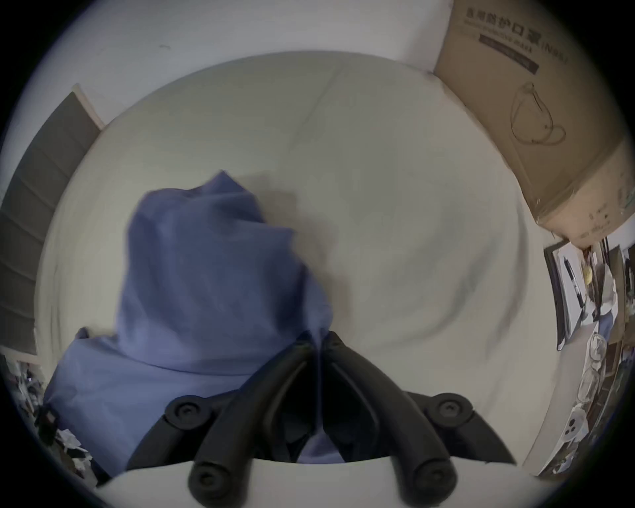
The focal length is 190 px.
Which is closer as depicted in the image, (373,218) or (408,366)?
(408,366)

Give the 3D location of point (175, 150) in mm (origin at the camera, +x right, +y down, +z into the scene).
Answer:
(-183, -134, 172)

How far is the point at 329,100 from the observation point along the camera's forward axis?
200 mm

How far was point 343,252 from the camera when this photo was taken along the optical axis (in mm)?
131

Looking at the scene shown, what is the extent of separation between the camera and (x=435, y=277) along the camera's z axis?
125 mm

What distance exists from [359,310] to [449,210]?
0.420 feet

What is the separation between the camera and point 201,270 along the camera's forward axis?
101 millimetres

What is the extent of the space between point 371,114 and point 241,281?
242mm

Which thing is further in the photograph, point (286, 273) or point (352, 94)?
point (352, 94)

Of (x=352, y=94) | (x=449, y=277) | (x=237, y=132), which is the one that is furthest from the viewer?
(x=352, y=94)

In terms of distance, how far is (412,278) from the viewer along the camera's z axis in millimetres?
125

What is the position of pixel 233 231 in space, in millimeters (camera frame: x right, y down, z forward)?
(-49, -14, 104)

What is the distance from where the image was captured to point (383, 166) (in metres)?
0.158

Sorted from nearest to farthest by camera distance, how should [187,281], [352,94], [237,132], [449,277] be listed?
[187,281] → [449,277] → [237,132] → [352,94]

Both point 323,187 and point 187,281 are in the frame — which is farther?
point 323,187

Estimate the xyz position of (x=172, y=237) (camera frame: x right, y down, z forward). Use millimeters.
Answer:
(-97, -11, 102)

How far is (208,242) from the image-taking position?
0.328ft

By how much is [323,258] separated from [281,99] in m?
0.236

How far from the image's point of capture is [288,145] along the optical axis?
0.165 meters

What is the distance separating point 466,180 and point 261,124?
24.7 cm

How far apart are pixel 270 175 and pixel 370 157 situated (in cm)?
9.6

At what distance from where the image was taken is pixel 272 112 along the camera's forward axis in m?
0.188

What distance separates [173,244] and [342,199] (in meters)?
0.129
